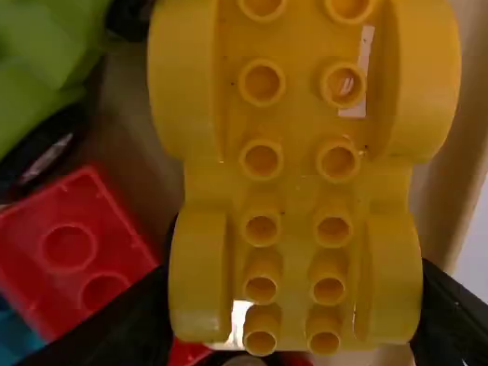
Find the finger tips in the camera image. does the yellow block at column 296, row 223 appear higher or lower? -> higher
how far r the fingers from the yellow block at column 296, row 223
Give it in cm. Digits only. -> 2.1
